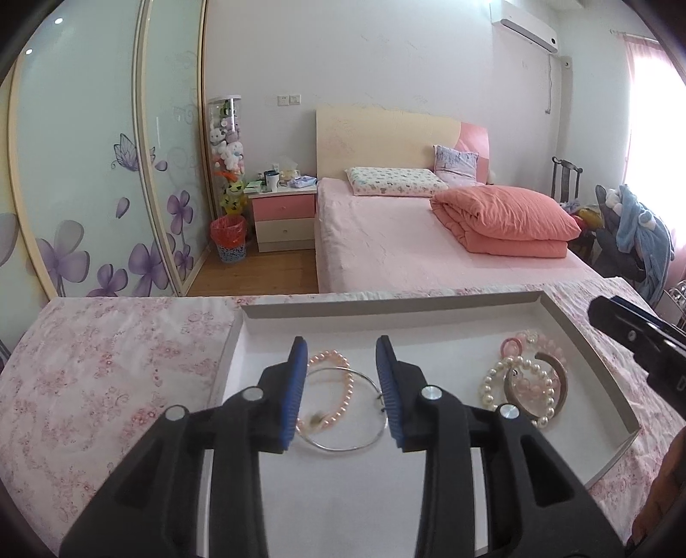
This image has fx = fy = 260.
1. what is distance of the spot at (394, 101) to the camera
About 5.5 feet
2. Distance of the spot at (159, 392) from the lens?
About 0.6 feet
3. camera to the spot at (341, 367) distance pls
About 0.7 feet
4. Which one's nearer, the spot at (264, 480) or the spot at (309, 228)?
The spot at (264, 480)
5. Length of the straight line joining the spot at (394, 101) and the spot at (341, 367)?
About 7.0 feet
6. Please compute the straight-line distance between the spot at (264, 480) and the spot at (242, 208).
About 6.4 feet
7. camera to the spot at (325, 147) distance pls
About 5.8 feet
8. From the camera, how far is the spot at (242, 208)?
About 5.9 feet
